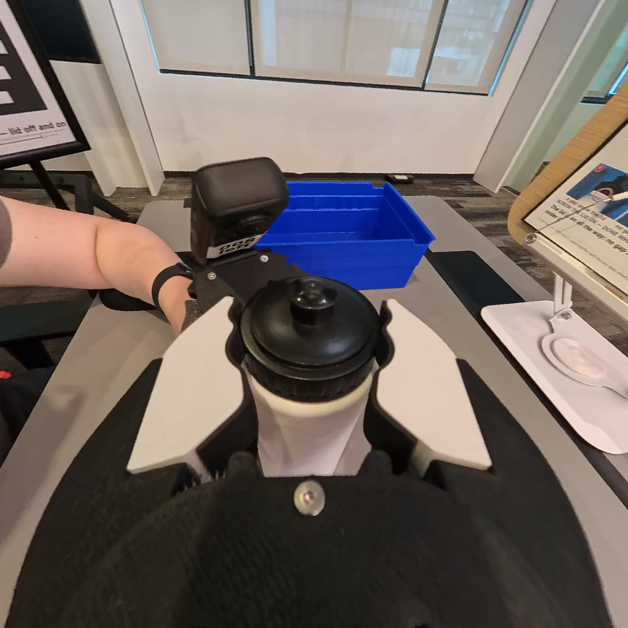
Q: Taking depth into account, what's the distance between the lid at (x=309, y=343) and the bottle at (x=305, y=431)?
A: 4.6 cm
Q: Checking: how far is the easel at (x=27, y=85) from the instruction board at (x=594, y=210)?
A: 104.3 cm
Q: What's the depth of the lid at (x=309, y=343) in this frame?
A: 10.7 cm
Q: Now find how far pixel (x=281, y=351) is from pixel (x=325, y=81).
A: 298.4 cm
Q: Which has the lower depth value, the easel at (x=27, y=85) or the bottle at (x=305, y=431)?
A: the bottle
